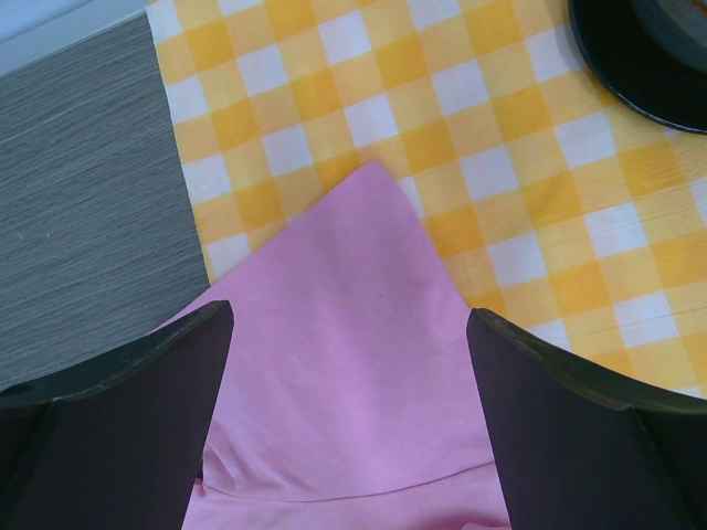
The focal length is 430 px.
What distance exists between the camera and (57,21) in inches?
11.09

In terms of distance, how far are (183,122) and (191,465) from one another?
21.3 centimetres

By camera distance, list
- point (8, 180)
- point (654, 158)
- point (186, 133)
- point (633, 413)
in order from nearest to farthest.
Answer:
point (633, 413), point (654, 158), point (186, 133), point (8, 180)

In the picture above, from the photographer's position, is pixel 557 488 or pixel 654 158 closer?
pixel 557 488

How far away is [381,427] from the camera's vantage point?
0.807 feet

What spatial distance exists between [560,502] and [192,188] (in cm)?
24.5

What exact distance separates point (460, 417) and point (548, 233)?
0.11 meters

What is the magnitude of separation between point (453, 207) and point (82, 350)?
0.25 metres

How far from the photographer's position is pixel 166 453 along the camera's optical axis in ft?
0.33

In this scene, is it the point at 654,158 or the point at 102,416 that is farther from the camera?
the point at 654,158

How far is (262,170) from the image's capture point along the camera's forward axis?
257 millimetres

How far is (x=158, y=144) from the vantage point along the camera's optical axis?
10.68 inches

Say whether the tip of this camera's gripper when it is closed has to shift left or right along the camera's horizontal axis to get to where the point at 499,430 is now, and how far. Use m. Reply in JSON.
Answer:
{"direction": "right", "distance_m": 0.042}

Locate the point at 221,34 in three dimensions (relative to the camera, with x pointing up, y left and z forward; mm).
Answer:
(138, 80, 258)

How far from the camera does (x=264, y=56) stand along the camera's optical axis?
0.836 feet

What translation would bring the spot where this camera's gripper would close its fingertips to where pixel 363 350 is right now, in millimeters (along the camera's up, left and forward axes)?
(-31, -8, 98)

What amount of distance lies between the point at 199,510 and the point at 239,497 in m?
0.03

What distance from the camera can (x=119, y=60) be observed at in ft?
0.90

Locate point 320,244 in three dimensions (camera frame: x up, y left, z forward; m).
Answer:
(0.011, 0.020, 0.250)

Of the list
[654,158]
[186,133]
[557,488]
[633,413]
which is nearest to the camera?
[633,413]

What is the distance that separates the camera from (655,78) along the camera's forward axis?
0.680ft

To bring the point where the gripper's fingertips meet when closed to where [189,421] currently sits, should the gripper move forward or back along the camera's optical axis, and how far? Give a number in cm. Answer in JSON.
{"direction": "back", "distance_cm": 3.6}

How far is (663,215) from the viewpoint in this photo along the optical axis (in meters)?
0.22

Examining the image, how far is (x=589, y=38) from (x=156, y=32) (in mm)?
247

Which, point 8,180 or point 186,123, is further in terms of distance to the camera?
point 8,180

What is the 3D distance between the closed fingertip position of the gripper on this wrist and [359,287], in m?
0.10

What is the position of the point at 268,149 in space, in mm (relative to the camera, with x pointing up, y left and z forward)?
(68, 51, 256)
